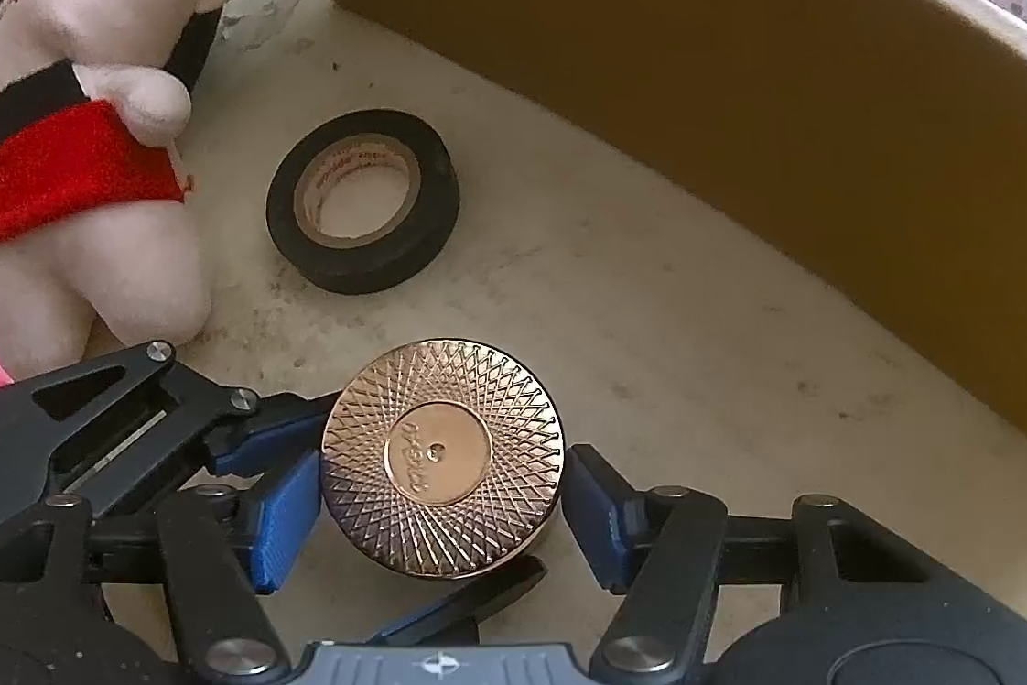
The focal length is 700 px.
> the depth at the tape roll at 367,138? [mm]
227 millimeters or so.
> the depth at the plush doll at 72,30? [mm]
198 millimeters or so.
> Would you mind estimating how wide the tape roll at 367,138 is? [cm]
About 6.2 centimeters across.
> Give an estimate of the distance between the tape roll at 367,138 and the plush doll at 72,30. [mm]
Around 110 millimeters.
